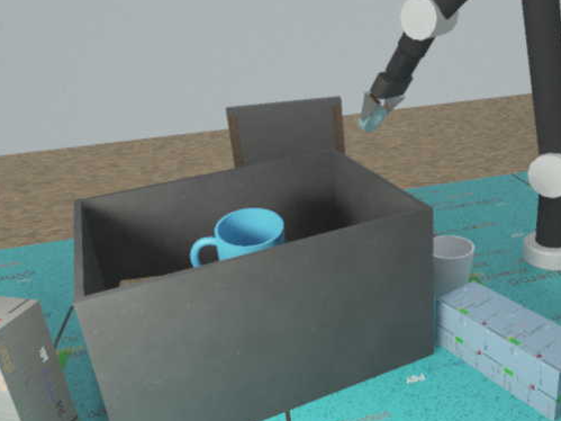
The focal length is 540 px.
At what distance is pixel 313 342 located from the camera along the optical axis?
0.649 meters

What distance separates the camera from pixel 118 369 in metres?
0.579

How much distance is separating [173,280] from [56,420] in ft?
0.627

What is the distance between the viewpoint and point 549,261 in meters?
0.864

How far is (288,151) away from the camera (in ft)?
6.708

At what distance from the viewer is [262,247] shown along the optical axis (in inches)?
26.87

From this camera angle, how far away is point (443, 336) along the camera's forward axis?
0.728 metres

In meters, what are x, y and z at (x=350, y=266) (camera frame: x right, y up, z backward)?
(0.083, -0.065, -0.629)

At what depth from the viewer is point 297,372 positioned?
65.7 cm

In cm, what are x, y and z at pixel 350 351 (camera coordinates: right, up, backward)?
(8.8, -17.7, -67.4)

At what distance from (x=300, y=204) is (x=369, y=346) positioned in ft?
0.999

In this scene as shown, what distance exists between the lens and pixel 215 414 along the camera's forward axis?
63.8 centimetres

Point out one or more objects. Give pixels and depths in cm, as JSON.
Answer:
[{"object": "box", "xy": [516, 348], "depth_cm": 60.8}, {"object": "cup", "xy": [451, 268], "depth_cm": 79.8}]
